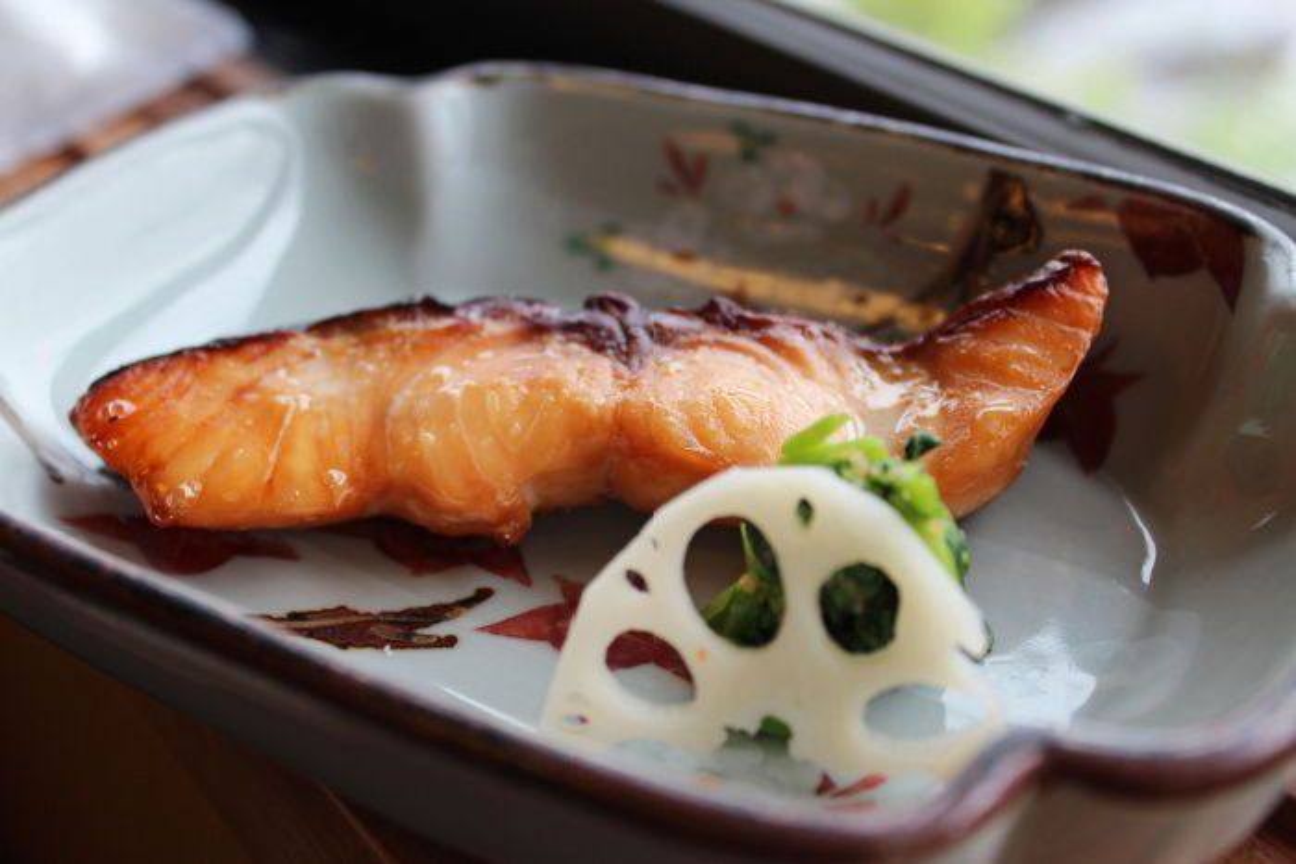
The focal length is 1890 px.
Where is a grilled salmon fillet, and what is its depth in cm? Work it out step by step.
Pixel: (567, 407)
Edges: (86, 437), (1078, 363)
Span in the image = sqrt((1078 - 86)^2 + (437 - 363)^2) = 995 px
Actual span ≈ 12.0 cm
Distance = focal length * actual span / span in the image = 1890 * 12.0 / 995 = 22.8 cm
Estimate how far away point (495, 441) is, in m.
0.226
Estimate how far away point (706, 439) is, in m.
0.222
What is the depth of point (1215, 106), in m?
0.291
